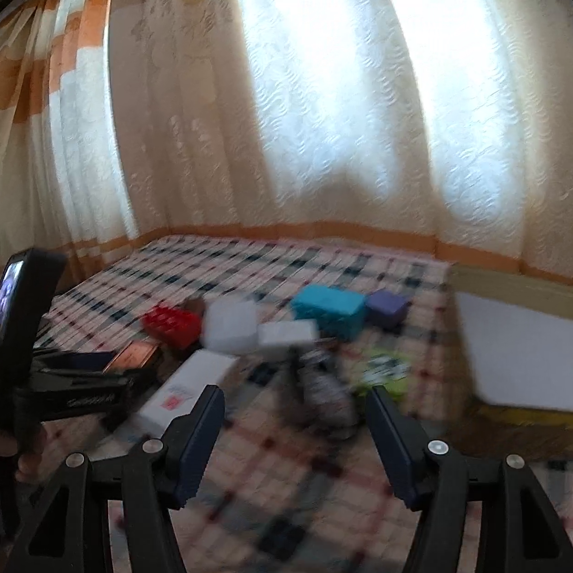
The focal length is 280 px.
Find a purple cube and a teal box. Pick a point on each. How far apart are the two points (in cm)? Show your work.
Purple cube: at (385, 308), depth ≈ 26.2 cm
Teal box: at (337, 310), depth ≈ 24.6 cm
Difference in the image plane ≈ 5.1 cm
Depth difference = 26.2 - 24.6 = 1.6 cm
Total distance = √(difference in the image plane² + depth difference²) = √(5.1² + 1.6²) = 5.3 cm
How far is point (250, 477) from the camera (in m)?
0.152
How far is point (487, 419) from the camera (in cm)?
11.9
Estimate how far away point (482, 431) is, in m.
0.124
